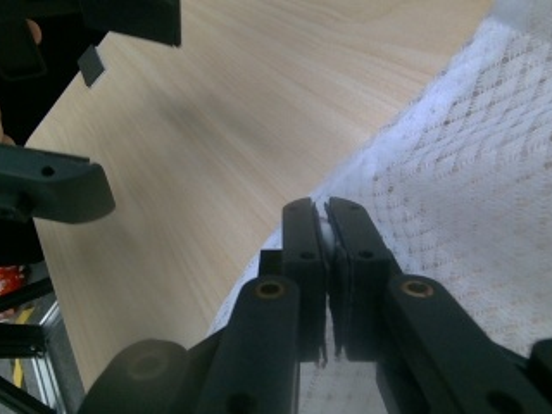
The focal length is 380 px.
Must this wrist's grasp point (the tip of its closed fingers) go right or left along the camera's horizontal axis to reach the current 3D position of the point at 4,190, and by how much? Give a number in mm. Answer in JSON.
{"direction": "left", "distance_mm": 105}

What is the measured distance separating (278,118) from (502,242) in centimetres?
11.6

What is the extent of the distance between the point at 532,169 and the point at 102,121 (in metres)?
0.276

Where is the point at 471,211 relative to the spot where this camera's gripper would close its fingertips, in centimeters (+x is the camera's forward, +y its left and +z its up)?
(1.3, -5.4, 0.5)

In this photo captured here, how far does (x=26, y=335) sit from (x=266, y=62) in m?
1.468

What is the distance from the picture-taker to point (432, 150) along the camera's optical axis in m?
0.140

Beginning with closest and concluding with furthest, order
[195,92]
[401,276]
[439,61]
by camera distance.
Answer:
1. [401,276]
2. [439,61]
3. [195,92]

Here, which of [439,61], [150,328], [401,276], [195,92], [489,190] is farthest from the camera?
[195,92]

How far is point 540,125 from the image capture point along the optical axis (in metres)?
0.118

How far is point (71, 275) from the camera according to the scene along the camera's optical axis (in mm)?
243

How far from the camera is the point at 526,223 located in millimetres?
113

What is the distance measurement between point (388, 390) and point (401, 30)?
0.505ft

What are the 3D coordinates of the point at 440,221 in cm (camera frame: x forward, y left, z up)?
(12.2, -5.4, -0.5)

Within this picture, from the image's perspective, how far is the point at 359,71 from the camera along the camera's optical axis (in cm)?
17.1

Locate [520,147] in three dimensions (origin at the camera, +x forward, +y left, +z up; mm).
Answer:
(119, -80, 19)

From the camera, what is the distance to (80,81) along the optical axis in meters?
0.329

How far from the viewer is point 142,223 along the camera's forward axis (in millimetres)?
221

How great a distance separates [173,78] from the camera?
252 mm

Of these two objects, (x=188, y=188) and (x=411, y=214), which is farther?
(x=188, y=188)

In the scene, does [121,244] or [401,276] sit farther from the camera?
[121,244]

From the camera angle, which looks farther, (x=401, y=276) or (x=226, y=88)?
(x=226, y=88)

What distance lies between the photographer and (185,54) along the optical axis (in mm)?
254

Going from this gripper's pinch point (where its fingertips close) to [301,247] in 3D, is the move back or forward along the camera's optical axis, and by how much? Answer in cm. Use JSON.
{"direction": "back", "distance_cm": 3.2}

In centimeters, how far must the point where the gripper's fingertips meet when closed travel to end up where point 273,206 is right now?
6.4

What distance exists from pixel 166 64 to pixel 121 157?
7.2 cm

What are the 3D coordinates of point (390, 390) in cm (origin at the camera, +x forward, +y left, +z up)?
(6.9, -2.1, -3.4)

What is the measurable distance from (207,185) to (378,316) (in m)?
0.143
